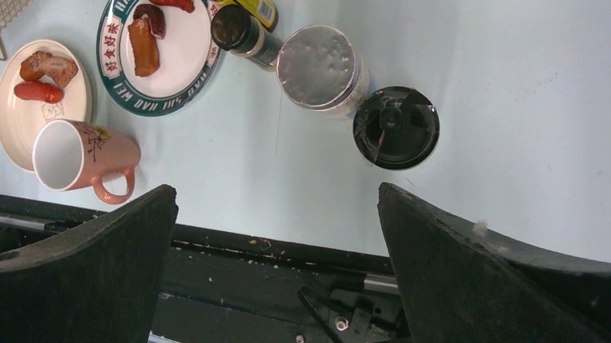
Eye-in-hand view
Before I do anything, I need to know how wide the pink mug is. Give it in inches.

About 2.9 inches.

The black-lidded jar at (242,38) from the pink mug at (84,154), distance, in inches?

About 8.6 inches.

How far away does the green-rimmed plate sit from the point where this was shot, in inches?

About 18.1 inches.

